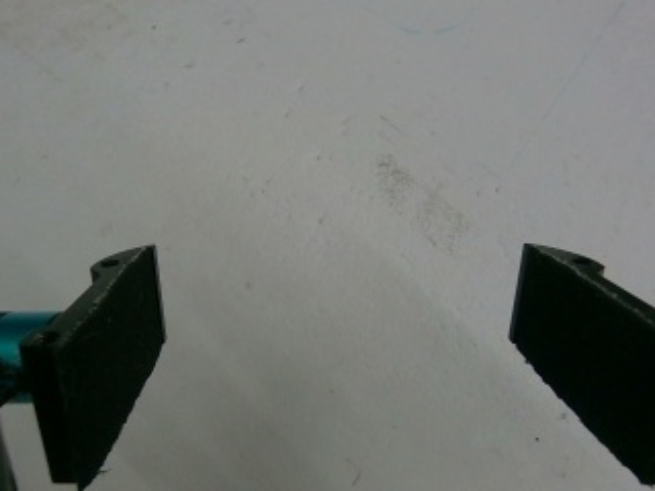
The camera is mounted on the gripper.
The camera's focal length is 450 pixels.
In this picture, how far from the camera is pixel [76, 240]? I need it in inches. Number only.
Answer: 6.5
distance camera the bare white mat @ [318, 154]
I need it in inches. Number only.
Answer: 8.2
How far back is pixel [428, 35] relative to pixel [332, 297], as seen by the camera? I need it in inches. Number only.
Answer: 3.4
Report the depth value at pixel [328, 86]. I need it in inches. Number only.
Answer: 9.0
What's the distance between the bare white mat @ [318, 154] and pixel [332, 297]? I need it in inches. Number only.
Answer: 2.8
Can you tell how far pixel [179, 369] is from the camera? I need it in inches. Number only.
Answer: 6.0
